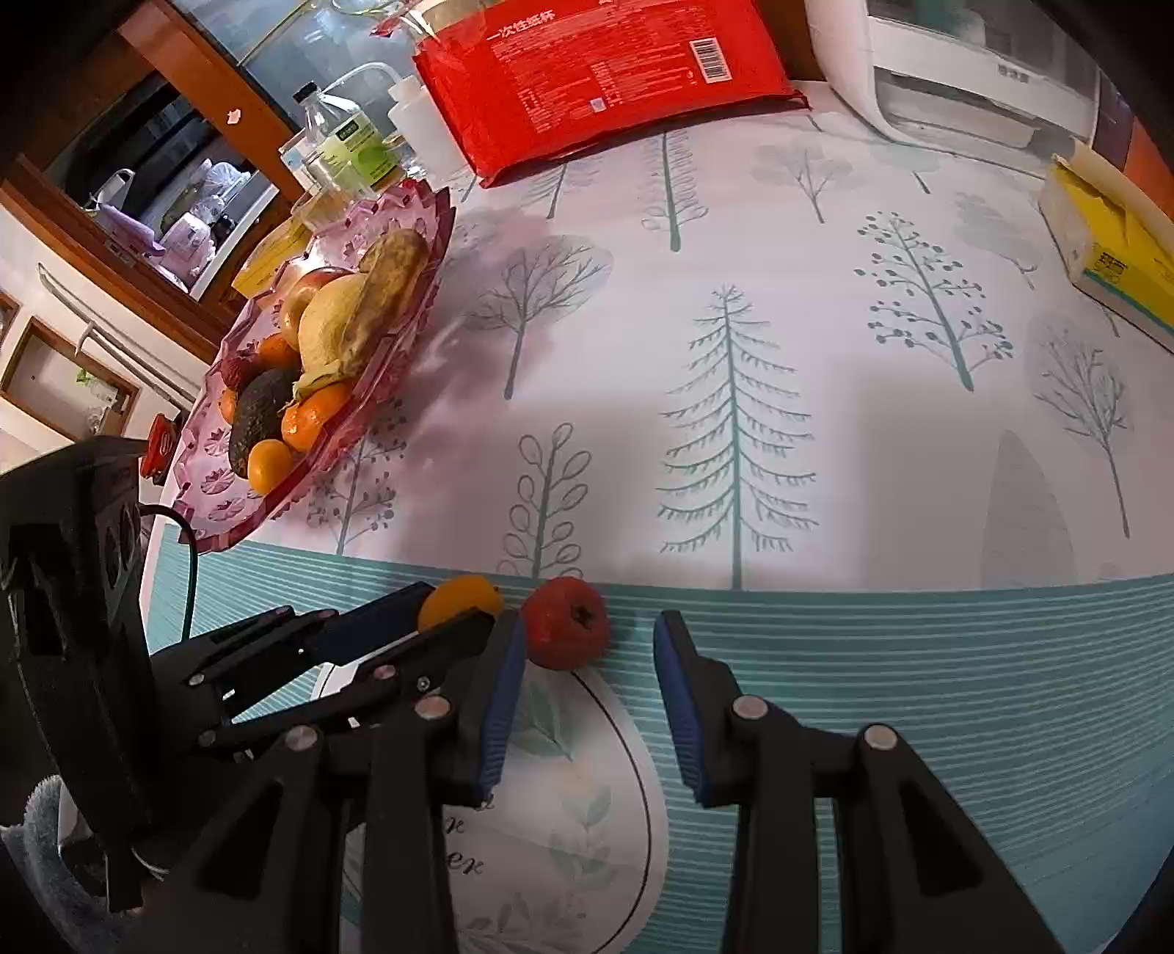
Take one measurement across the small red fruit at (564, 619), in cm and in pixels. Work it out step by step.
Actual span ≈ 3.2 cm
Opposite edges: (558, 577), (573, 668)
Span in pixels = √((573 − 558)² + (668 − 577)²) = 92 px
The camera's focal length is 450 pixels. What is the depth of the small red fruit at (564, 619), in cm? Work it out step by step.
Distance from the camera = focal length × actual span / span in pixels = 450 × 3.2 / 92 = 15.7 cm
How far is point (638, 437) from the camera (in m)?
0.188
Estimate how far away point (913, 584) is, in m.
0.131
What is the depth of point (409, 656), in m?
0.129
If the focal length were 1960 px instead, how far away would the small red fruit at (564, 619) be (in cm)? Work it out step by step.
Distance from the camera = focal length × actual span / span in pixels = 1960 × 3.2 / 92 = 68.2 cm
